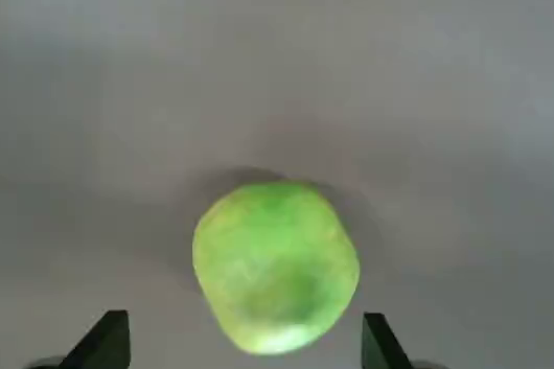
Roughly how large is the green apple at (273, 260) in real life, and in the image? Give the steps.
Real size ≈ 7.9 cm
Edge pixels: (235, 189), (315, 339)
Size in pixels = sqrt((315 - 235)^2 + (339 - 189)^2) = 170 px
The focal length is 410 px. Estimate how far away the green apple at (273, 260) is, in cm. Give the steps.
Depth = focal length * real size / size in pixels = 410 * 7.9 / 170 = 19.1 cm
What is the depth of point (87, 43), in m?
0.210
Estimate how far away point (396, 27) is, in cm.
20.4
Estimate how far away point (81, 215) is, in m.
0.237
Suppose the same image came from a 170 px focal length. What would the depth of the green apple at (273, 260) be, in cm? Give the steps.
Depth = focal length * real size / size in pixels = 170 * 7.9 / 170 = 7.9 cm
